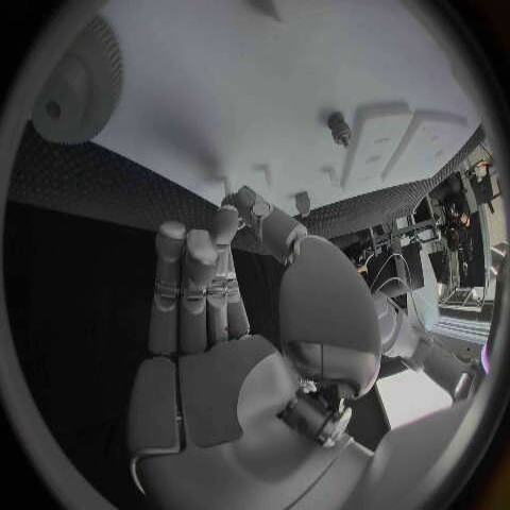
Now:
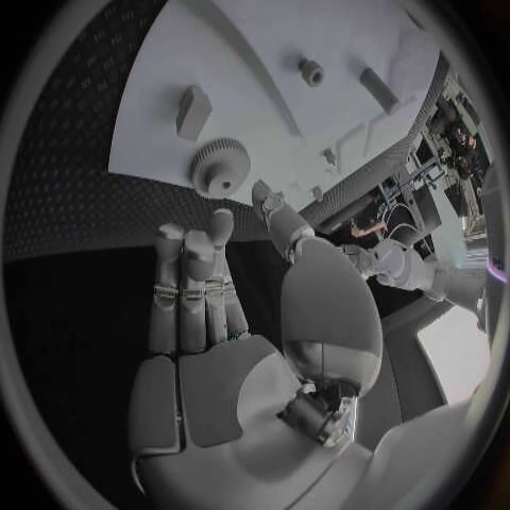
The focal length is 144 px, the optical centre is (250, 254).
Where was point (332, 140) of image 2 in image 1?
[350, 100]
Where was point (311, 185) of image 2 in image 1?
[297, 187]
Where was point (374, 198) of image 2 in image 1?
[360, 239]
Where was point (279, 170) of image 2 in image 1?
[228, 118]
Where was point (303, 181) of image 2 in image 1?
[282, 170]
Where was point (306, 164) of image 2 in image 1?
[290, 130]
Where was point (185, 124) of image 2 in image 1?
moved
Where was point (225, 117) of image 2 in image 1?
out of view
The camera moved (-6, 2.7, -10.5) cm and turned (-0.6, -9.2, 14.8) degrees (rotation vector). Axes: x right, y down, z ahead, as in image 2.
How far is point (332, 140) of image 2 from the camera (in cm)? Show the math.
Match in image 1: (350, 100)
Lens distortion: too large to triangulate
Estimated depth ~ 15.5 cm
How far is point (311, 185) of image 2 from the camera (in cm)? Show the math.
Match in image 1: (297, 187)
Lens distortion: too large to triangulate
Estimated depth ~ 26.1 cm
